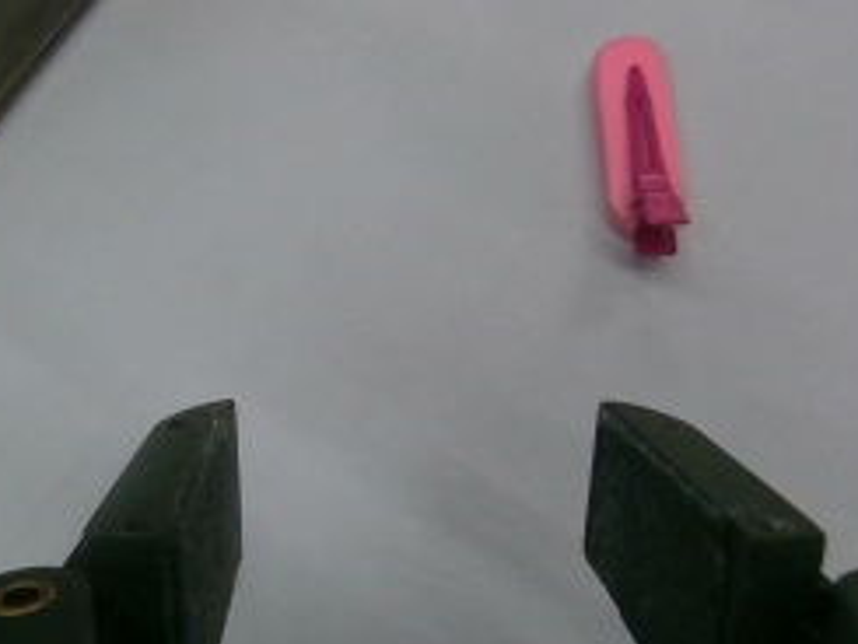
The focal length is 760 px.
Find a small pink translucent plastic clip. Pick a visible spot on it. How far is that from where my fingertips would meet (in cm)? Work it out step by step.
Where the fingertips would meet: at (416, 463), depth ≈ 11.2 cm
Small pink translucent plastic clip: at (632, 82), depth ≈ 15.4 cm
Forward = object depth − fingertip depth = 15.4 − 11.2 = 4.2 cm
Right of the fingertips ≈ 4.7 cm
Down from the fingertips ≈ -7.5 cm
Distance = √(forward² + right² + down²) = √(4.2² + 4.7² + (-7.5)²) = 9.8 cm
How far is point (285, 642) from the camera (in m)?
0.14
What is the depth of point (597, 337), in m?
0.15
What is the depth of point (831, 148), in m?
0.15
